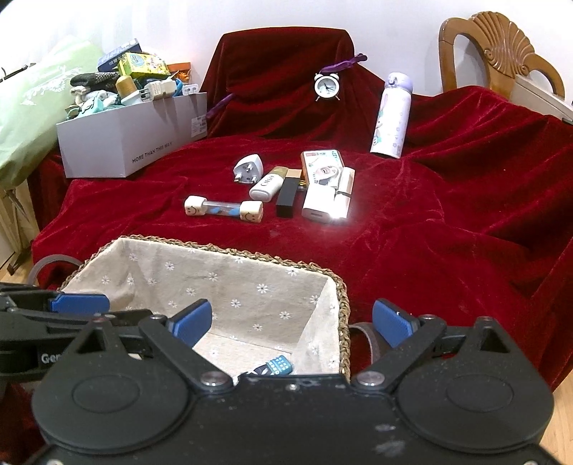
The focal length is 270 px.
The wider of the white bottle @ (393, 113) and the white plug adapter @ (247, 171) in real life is the white bottle.
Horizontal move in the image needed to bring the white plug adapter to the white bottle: right.
